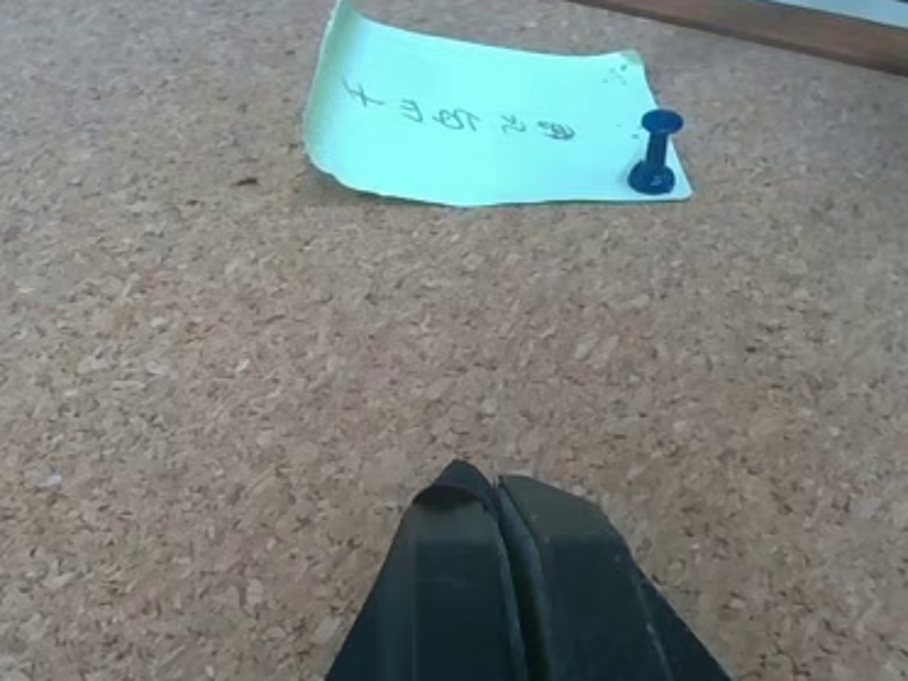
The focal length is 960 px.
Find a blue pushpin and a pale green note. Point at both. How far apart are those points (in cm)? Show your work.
Blue pushpin: pixel (652, 174), depth ≈ 17.8 cm
Pale green note: pixel (425, 118), depth ≈ 19.4 cm
Offset in the image plane ≈ 4.5 cm
Depth offset = 19.4 − 17.8 = 1.6 cm
Distance = √(offset in the image plane² + depth offset²) = √(4.5² + 1.6²) = 4.8 cm
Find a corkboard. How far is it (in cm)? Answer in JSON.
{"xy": [47, 403], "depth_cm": 14.0}
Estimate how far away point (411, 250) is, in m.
0.166
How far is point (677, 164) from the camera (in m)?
0.185
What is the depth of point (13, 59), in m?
0.223
